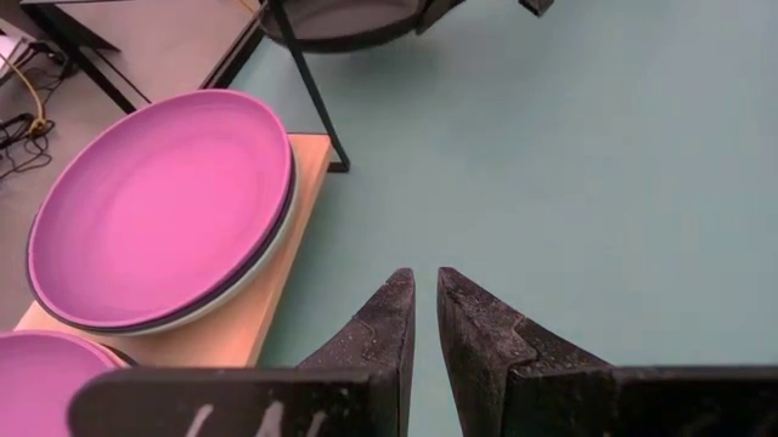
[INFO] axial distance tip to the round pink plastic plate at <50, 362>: 9.3cm
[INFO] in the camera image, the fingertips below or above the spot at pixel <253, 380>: above
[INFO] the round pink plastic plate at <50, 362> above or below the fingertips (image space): below
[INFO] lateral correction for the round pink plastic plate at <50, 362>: left by 21.5cm
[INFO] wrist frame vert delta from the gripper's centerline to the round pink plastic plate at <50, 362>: down by 10.3cm
